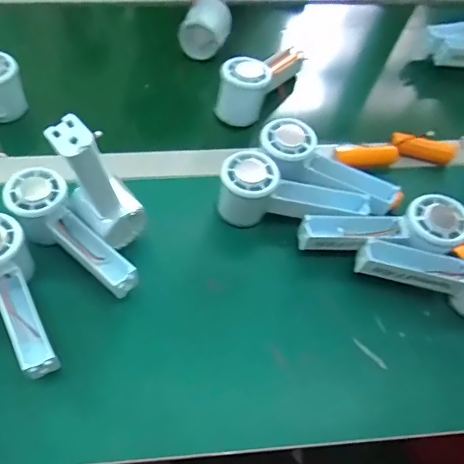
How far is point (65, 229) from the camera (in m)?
0.38
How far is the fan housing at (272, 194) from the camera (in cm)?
43.8
